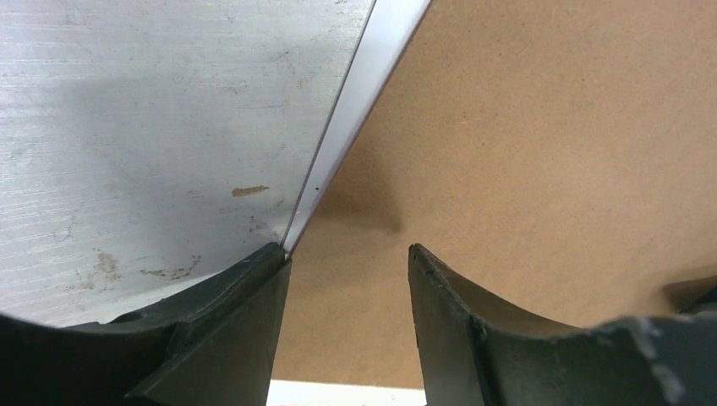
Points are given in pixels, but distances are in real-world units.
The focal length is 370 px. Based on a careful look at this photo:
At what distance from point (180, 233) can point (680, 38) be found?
200mm

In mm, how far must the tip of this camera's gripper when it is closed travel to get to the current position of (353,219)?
13

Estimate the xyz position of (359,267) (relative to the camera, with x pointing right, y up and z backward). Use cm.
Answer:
(0.1, -2.7, -16.4)

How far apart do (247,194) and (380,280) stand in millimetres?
78

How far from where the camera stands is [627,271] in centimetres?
23.0

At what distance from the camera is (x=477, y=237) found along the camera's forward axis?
17.3cm

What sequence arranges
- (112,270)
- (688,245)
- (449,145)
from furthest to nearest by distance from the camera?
(688,245) > (449,145) > (112,270)

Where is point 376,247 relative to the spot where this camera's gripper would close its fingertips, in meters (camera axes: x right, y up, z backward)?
(0.014, 0.000, -0.010)

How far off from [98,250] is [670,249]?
0.986 feet

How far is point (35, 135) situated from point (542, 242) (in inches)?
8.05

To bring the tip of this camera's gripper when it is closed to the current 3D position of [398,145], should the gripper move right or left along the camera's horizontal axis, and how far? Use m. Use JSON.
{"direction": "right", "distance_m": 0.020}

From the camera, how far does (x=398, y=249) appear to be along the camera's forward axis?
16.4cm

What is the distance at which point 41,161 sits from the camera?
0.295 ft

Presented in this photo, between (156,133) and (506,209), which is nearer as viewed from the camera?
(156,133)

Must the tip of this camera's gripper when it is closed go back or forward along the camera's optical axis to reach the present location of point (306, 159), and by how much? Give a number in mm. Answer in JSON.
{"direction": "back", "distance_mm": 21}

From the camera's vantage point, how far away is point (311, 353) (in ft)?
0.639

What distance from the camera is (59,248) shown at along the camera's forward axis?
0.345 ft

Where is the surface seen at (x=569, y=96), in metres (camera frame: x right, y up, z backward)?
(0.083, 0.043, -0.141)

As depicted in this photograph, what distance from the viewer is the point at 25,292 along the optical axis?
10.8 cm

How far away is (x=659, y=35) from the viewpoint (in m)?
0.137

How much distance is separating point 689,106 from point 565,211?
6.8 cm

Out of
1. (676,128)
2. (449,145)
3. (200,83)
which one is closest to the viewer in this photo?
(200,83)

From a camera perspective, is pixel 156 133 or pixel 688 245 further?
pixel 688 245

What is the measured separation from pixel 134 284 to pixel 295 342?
0.087 m

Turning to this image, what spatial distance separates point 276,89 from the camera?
10.8cm

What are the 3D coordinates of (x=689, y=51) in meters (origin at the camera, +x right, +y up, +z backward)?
(0.134, 0.063, -0.145)

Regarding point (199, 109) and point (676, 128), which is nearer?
point (199, 109)
